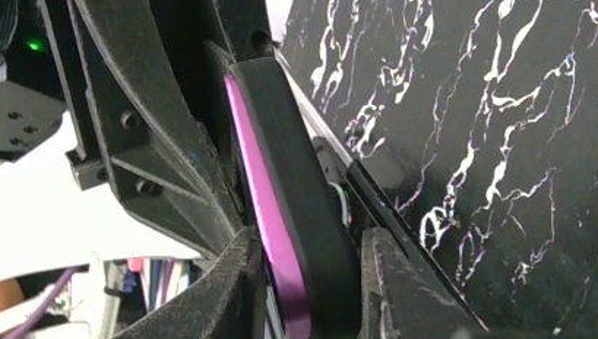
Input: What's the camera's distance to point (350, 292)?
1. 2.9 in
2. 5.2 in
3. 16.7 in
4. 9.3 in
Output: 2
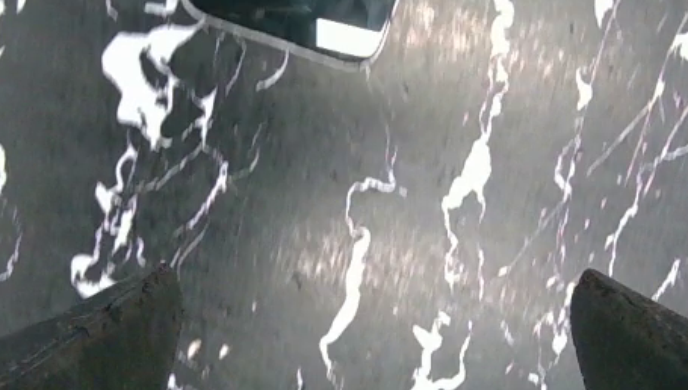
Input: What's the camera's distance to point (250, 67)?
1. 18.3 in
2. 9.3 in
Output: 2
